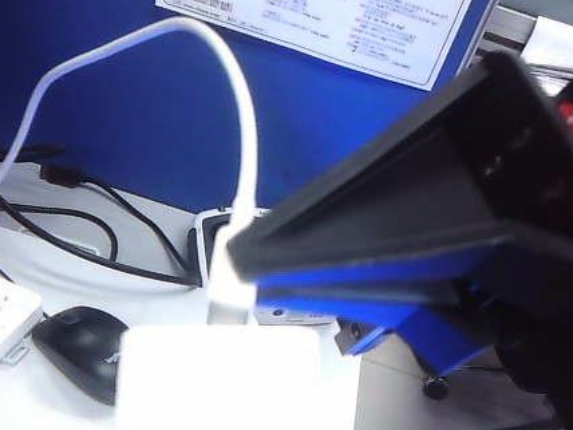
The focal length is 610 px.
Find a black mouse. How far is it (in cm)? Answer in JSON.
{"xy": [79, 339], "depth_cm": 49.1}
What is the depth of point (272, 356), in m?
0.089
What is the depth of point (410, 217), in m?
0.145
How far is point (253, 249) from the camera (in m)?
0.124
